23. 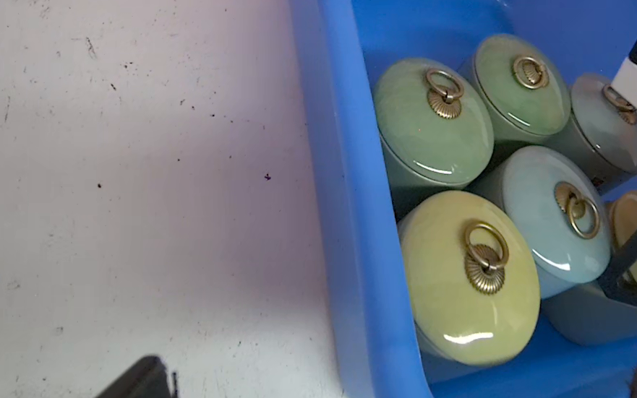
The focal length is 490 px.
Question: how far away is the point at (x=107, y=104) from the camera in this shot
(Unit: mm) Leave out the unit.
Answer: 310

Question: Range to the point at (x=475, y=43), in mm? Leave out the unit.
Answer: 438

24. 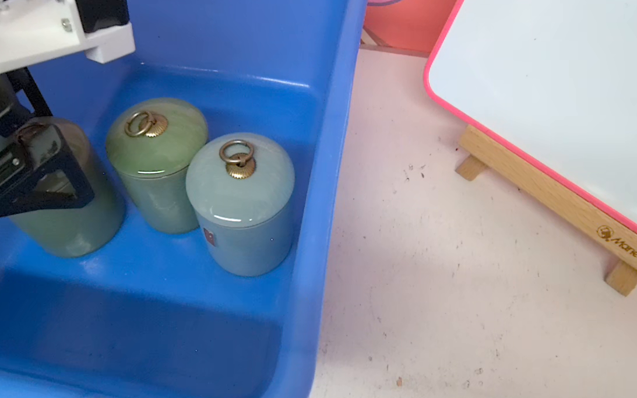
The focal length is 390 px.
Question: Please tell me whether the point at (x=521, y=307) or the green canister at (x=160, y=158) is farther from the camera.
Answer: point at (x=521, y=307)

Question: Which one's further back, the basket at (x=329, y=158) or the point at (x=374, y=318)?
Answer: point at (x=374, y=318)

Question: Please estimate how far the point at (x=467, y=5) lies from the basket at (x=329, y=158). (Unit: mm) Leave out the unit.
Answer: 211

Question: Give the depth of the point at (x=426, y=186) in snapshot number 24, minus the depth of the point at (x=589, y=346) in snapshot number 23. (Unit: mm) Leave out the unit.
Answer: 81

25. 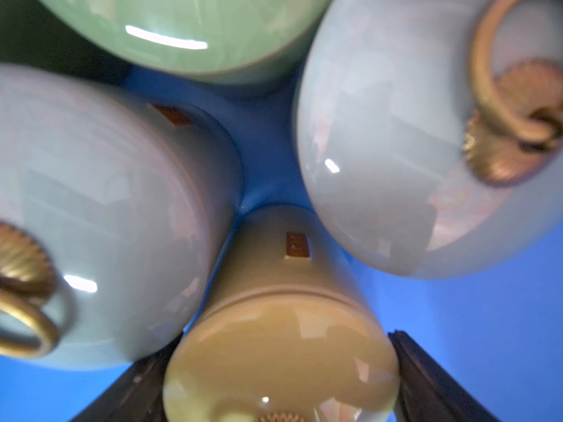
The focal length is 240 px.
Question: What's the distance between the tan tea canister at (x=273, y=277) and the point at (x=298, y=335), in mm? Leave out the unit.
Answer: 18

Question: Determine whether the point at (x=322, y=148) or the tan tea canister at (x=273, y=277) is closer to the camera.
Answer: point at (x=322, y=148)

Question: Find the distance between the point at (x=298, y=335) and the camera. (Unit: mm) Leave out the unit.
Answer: 66

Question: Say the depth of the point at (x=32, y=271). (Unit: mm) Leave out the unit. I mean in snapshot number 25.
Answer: 56

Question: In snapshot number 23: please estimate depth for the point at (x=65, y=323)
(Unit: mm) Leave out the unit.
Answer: 266

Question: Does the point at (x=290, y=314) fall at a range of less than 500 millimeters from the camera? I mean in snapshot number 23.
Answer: Yes

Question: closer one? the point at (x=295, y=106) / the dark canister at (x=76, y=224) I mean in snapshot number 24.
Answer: dark canister at (x=76, y=224)

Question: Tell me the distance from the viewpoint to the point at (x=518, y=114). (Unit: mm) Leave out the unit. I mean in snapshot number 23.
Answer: 293

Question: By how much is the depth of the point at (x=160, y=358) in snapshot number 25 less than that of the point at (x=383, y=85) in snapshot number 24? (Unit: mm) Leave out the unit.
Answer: 401

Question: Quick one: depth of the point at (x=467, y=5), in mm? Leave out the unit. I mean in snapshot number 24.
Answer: 356

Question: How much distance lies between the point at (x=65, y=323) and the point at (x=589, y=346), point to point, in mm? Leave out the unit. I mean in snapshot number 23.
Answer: 309

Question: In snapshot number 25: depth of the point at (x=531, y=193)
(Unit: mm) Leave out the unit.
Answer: 50

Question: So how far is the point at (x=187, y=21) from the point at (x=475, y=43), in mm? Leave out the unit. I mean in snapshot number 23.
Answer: 261

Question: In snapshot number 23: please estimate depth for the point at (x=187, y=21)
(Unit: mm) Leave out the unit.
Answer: 349

